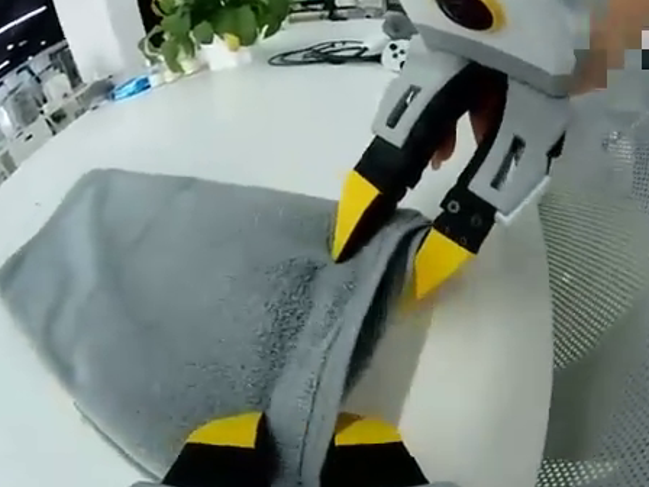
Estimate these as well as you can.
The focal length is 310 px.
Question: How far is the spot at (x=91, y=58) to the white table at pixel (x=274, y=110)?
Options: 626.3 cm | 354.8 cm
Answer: 354.8 cm

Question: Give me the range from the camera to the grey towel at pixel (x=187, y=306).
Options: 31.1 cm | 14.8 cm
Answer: 14.8 cm

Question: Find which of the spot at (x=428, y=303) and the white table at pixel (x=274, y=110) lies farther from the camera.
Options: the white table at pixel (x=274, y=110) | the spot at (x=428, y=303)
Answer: the white table at pixel (x=274, y=110)

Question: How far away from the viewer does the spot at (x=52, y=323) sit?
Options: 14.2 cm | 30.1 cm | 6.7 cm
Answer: 14.2 cm

